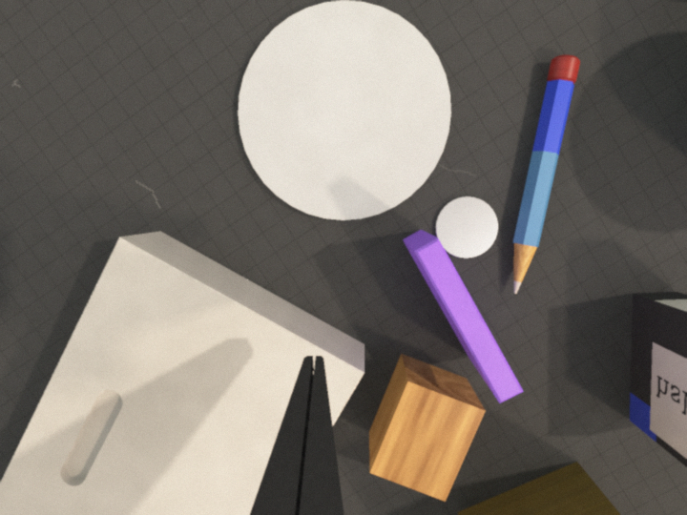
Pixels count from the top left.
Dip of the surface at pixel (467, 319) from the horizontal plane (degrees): 0
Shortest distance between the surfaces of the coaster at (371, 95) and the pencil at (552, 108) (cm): 3.4
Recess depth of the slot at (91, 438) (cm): 0.4
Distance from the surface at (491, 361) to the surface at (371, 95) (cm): 11.1
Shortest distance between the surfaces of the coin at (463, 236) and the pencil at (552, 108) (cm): 0.7
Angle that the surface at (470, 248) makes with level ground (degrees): 0
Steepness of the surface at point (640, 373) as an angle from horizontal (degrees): 90
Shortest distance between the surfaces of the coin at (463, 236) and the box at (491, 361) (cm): 0.4
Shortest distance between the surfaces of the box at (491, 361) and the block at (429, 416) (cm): 0.9
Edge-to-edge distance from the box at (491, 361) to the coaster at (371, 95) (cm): 1.4
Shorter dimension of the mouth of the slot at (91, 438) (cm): 1.0
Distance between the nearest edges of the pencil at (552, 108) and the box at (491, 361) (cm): 2.0
